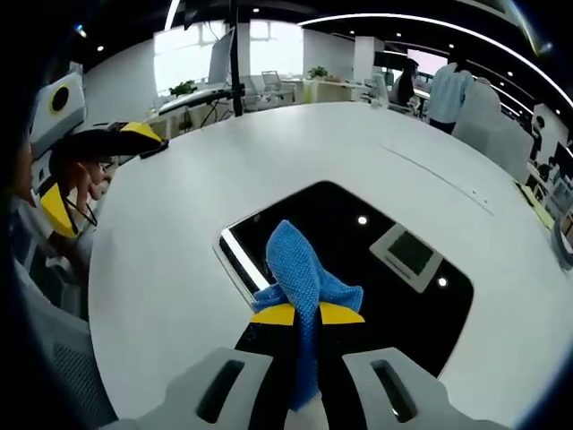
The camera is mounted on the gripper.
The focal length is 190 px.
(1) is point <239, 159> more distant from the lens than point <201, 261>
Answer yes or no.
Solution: Yes
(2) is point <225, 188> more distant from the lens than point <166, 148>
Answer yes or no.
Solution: No
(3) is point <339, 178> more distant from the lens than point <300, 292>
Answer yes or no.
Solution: Yes
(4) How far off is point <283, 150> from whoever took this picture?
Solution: About 33.2 cm
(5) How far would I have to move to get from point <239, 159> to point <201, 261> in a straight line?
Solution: About 20.6 cm
